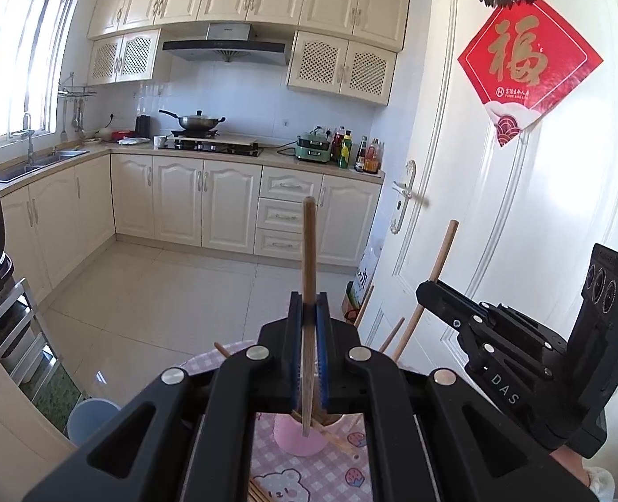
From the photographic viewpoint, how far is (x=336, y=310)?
167.4 cm

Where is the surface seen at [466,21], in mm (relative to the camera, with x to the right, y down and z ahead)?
(440, -620, 453)

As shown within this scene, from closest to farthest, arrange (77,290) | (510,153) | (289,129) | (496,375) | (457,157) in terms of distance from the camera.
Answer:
(496,375)
(510,153)
(457,157)
(77,290)
(289,129)

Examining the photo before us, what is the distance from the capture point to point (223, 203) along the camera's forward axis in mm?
1797

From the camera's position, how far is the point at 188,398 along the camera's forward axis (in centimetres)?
6.3

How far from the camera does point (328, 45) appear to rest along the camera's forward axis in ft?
5.008

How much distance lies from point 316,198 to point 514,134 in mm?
1464

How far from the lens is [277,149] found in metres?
2.071

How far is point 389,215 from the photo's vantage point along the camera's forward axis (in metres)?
1.623

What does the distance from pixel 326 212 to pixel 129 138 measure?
5.623ft

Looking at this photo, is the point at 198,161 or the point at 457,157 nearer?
the point at 457,157

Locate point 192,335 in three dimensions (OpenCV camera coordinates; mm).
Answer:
(-604, 451, 1295)

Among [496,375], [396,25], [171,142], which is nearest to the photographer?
[496,375]

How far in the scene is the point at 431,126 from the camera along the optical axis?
2.239 ft

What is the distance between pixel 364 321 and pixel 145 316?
117.0 centimetres

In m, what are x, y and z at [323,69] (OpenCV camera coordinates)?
(0.104, -1.270, 1.621)

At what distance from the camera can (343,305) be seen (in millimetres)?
1645

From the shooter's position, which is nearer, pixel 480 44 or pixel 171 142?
pixel 480 44

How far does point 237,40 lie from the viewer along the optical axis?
135.2 centimetres

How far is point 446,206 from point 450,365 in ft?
1.330

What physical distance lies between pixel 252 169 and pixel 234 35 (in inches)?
39.67

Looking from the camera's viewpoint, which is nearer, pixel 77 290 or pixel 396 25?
pixel 77 290

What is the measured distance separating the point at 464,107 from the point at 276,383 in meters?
0.740
